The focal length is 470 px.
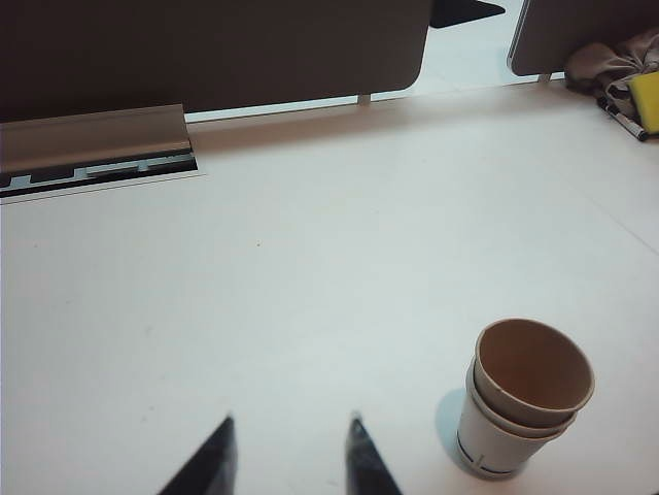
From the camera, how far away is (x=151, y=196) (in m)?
0.628

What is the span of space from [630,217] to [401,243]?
1.095 ft

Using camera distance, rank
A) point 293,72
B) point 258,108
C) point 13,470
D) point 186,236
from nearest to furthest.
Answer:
point 13,470 < point 186,236 < point 293,72 < point 258,108

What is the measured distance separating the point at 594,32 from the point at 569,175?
39.3cm

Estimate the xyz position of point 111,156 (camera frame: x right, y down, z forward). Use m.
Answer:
(-0.336, -0.137, 0.697)

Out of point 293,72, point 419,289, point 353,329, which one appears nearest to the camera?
point 353,329

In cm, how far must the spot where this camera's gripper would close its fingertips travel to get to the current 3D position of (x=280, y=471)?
31.1

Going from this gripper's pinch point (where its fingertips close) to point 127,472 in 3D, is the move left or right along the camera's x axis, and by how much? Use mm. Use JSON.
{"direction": "left", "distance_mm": 155}

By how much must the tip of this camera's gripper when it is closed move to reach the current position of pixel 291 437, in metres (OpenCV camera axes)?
(-0.030, 0.120, 0.297)

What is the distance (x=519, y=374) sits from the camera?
36.6cm

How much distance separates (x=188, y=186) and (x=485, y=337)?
0.470m

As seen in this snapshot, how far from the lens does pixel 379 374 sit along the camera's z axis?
1.448ft

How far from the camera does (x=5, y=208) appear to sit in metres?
0.594

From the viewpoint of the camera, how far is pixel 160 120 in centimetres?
71.0

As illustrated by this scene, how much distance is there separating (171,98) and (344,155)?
0.923ft

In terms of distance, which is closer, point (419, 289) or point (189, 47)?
point (419, 289)

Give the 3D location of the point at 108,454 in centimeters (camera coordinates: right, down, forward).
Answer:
(-18.3, 16.4, 37.5)

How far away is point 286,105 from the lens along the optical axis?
844mm

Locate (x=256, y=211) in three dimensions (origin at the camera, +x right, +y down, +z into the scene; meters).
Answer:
(-0.107, -0.049, 0.614)

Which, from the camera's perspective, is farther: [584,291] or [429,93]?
[429,93]

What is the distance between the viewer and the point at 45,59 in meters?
0.629

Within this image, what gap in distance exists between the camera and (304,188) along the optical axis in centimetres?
66.0

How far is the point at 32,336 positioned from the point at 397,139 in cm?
57.4

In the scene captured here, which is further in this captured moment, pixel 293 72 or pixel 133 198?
pixel 293 72

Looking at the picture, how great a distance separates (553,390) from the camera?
348mm

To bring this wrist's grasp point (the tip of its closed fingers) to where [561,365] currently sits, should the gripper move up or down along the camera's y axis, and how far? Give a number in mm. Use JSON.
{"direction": "down", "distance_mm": 46}

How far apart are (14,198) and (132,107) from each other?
0.689 feet
